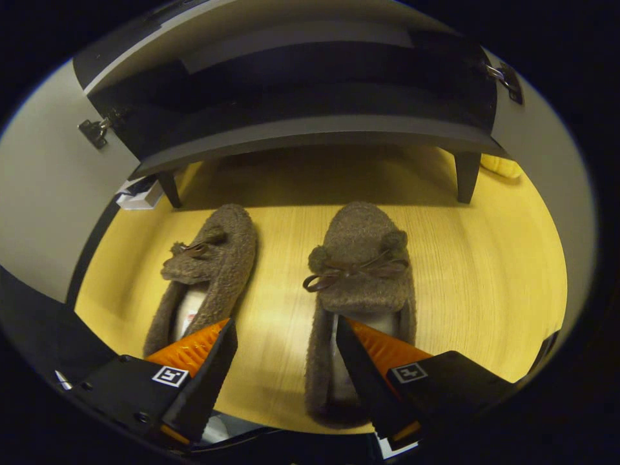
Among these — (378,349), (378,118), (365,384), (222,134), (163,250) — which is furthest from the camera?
(163,250)

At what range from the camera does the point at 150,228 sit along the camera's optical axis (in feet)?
1.01

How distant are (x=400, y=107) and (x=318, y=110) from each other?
3.70 inches

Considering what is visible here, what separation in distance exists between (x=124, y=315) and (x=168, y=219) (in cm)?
21.4

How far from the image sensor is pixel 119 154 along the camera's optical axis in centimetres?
17.6

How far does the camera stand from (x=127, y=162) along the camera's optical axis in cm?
19.5

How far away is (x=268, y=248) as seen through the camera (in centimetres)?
24.1

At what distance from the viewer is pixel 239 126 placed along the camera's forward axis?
0.21 metres

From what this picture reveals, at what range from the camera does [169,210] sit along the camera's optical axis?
0.33 meters

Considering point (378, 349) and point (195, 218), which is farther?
point (195, 218)

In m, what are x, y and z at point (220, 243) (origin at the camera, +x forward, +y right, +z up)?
(0.186, -0.086, -0.012)

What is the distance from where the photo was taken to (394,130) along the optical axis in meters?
0.14

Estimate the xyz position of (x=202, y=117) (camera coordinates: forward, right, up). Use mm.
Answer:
(281, -186, 241)

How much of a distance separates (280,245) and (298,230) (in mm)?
30

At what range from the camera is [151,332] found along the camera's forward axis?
0.421 feet

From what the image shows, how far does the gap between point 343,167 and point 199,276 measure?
0.871ft

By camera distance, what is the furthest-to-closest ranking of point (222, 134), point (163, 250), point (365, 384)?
point (163, 250)
point (222, 134)
point (365, 384)

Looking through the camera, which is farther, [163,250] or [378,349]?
[163,250]

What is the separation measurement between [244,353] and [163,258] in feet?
0.69

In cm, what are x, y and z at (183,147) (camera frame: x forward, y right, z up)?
(21.5, -16.3, 13.1)

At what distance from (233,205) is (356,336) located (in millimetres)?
206

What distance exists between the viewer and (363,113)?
17.1 centimetres

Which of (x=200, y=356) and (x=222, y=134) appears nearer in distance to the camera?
(x=200, y=356)
